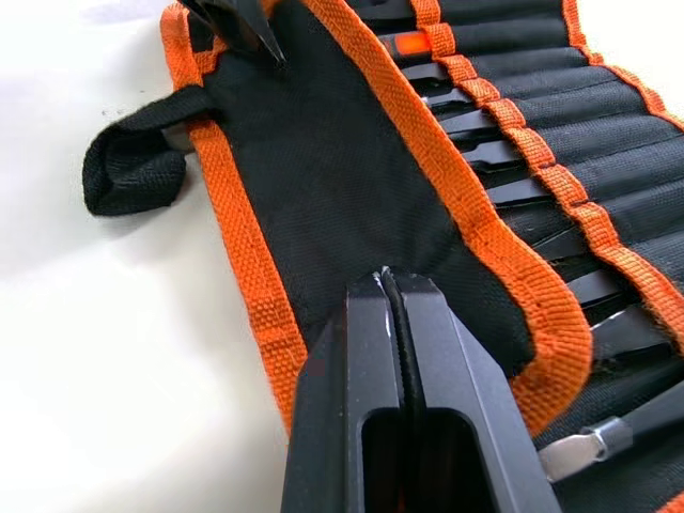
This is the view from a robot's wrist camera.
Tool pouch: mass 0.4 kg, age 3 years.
Question: The surface at <395, 327> to the surface at <521, 184>, how far, in cm?
Answer: Straight line: 6.6 cm.

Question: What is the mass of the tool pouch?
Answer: The tool pouch has a mass of 0.4 kg.

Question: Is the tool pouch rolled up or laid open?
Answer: The tool pouch is laid open.

Question: Let me check the distance from the black strap at <127, 172> to the surface at <266, 191>. Measure in cm.
Answer: Around 3.8 cm.

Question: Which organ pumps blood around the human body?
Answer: The heart

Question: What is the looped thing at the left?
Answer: A black fabric strap

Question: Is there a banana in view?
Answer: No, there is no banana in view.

